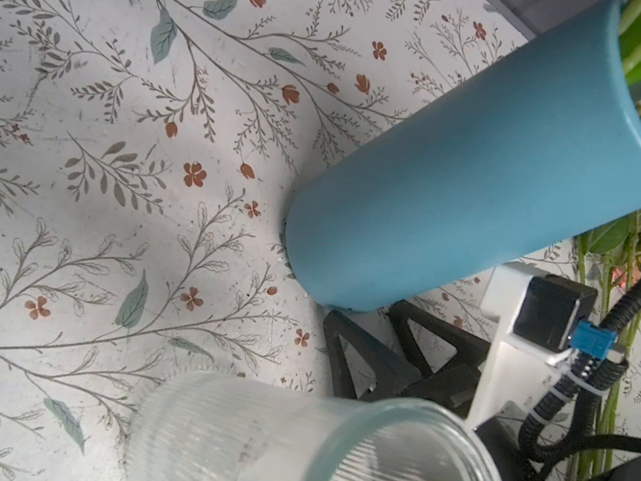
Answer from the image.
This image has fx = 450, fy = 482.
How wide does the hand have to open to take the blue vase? 77 mm
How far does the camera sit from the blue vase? 171 mm
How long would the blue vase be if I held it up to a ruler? 199 mm
